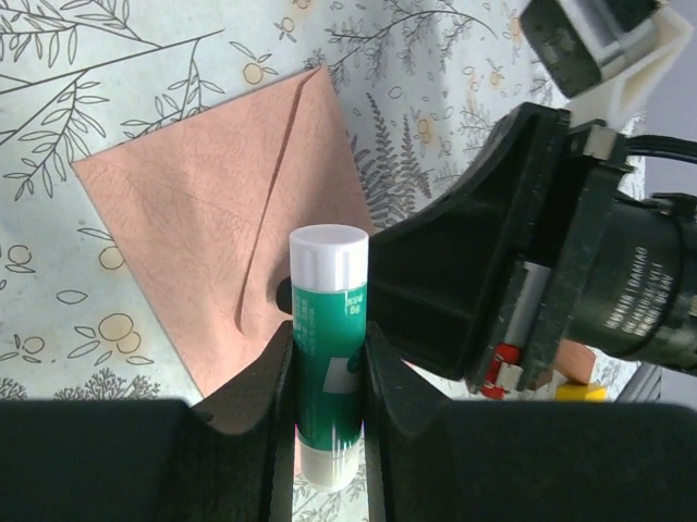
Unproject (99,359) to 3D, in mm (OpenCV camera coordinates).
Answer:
(-85, 34, 157)

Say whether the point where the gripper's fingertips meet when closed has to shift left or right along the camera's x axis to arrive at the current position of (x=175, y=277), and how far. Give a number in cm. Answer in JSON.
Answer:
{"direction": "left", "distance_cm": 5.9}

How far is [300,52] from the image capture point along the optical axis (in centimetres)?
19.7

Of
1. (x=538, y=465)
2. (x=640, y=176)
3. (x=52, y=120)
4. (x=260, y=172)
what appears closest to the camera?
(x=538, y=465)

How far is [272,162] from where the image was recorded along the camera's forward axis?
0.19 meters

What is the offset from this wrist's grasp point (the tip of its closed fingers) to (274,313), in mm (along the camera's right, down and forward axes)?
(-27, 2, 51)

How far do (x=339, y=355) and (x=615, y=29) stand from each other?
144 millimetres

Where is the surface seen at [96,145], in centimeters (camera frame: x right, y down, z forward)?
(-8.1, -3.7, 14.9)

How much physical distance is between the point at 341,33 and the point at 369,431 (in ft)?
0.57

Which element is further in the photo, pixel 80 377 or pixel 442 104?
pixel 442 104

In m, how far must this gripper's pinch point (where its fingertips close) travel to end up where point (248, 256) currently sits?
0.06

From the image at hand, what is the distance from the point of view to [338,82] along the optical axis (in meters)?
0.21

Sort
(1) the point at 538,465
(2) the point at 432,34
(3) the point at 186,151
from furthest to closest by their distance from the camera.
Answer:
(2) the point at 432,34, (3) the point at 186,151, (1) the point at 538,465

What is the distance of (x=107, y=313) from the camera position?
15.7cm

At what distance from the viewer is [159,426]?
1.57 inches

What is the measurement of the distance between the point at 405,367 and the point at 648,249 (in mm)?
109

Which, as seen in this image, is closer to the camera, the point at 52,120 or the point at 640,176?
the point at 52,120

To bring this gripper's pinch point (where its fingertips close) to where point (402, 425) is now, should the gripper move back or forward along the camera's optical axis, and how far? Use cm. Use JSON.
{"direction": "back", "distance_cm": 8.1}

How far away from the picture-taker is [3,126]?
132mm

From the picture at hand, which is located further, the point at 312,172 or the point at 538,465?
the point at 312,172

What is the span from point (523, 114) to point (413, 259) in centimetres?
6.3

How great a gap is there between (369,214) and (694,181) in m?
0.50

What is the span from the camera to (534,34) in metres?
0.19

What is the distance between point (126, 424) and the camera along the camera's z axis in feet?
0.12

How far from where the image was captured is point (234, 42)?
177mm

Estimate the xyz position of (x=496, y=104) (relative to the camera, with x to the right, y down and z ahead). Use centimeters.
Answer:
(9.5, -10.1, 30.3)

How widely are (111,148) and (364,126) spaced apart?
0.12 metres
